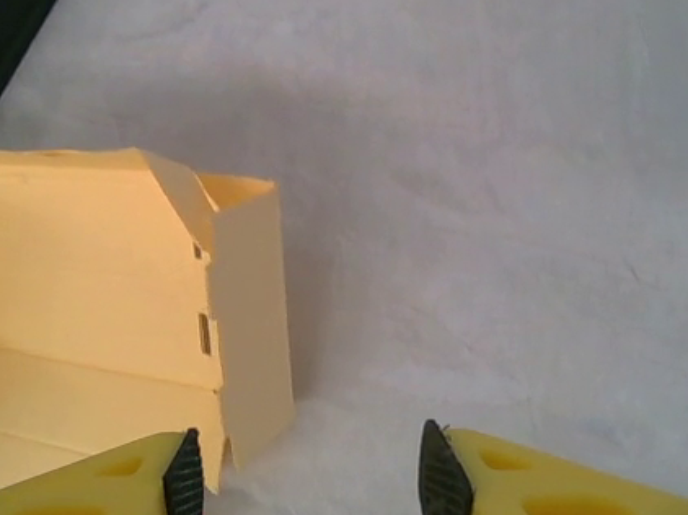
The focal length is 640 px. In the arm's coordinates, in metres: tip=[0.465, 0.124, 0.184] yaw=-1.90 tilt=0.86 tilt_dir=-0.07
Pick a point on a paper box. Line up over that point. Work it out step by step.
Paper box: at (75, 303)
Going straight down, the gripper lands at: (437, 462)
Gap right in the image ≈ -0.157 m
Gap up in the image ≈ 0.071 m
Image right, in the arm's axes = (cos(yaw), sin(yaw)) = (cos(-1.90), sin(-1.90)) = (-0.323, -0.946)
Image up, in the arm's axes = (-sin(yaw), cos(yaw)) = (0.946, -0.323)
Move = gap right × image right + gap up × image up = -0.157 × (-0.323, -0.946) + 0.071 × (0.946, -0.323) = (0.118, 0.126) m
Goal = tip + move = (0.465, 0.124) + (0.118, 0.126) = (0.583, 0.250) m
Length of the move = √(0.118² + 0.126²) = 0.173 m
Lined up already (within 0.02 m)? 0.173 ≥ 0.02, so no
